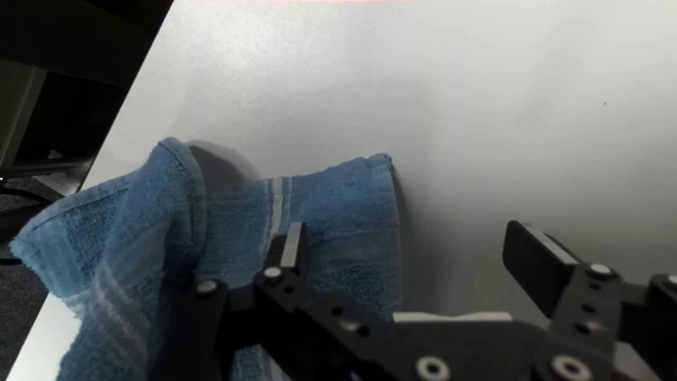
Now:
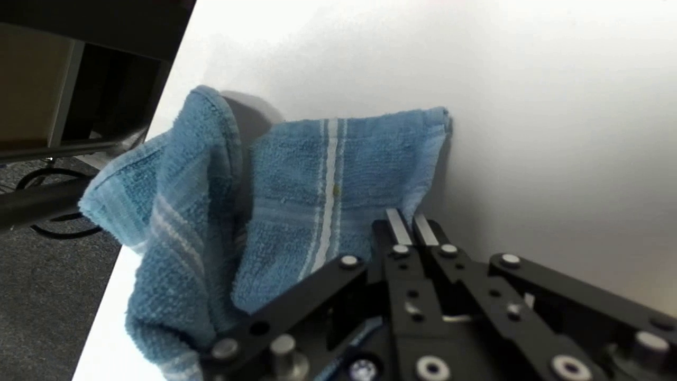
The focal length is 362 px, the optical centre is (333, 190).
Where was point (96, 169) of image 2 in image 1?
[53, 190]
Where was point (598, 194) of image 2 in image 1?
hidden
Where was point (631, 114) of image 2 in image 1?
[573, 209]
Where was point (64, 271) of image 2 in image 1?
[12, 290]
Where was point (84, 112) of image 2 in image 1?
[44, 133]
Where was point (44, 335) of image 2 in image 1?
out of view
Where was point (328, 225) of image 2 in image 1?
hidden
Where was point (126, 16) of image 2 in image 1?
[91, 46]
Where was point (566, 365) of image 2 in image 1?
on the gripper
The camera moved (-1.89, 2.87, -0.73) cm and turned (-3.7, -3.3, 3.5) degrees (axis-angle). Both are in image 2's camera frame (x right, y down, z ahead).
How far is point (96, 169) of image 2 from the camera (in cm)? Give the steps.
Match in image 1: (53, 190)
Lens distortion: small
Without the rotation = (53, 190) rotated by (3.7, 3.3, -3.5) degrees = (85, 183)
Parallax in y = 183 - 169 = 14 px
Pixels from centre = 183 - 190 = -7 px
Depth = (focal length × move down - pixels from centre × move ahead) / parallax = (362 × 2.87 - (-7) × (-0.73)) / 14 = (1038.94 - 5.11) / 14 = 1033.83 / 14 = 73.8 cm
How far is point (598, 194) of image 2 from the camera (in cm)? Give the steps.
Match in image 1: hidden, so can't triangulate
Depth by eye ≈ 19.4 cm
